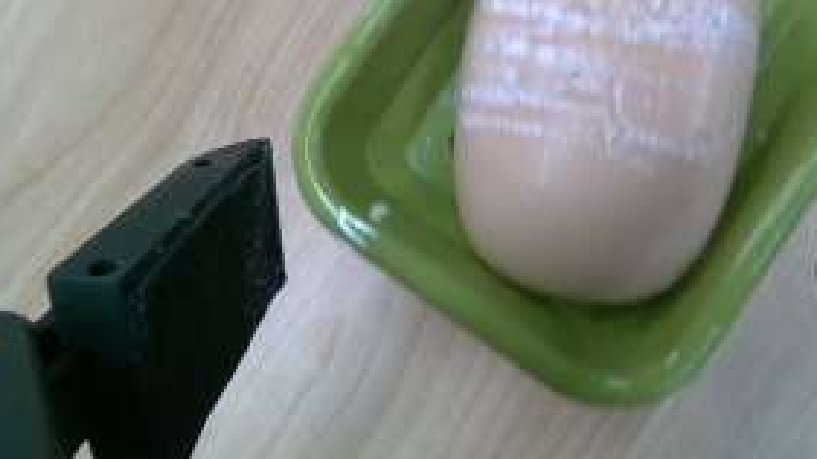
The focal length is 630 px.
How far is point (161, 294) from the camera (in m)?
0.066
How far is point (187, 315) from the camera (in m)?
0.071
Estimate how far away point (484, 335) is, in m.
0.122
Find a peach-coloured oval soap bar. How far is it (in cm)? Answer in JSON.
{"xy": [606, 68], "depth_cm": 11.7}
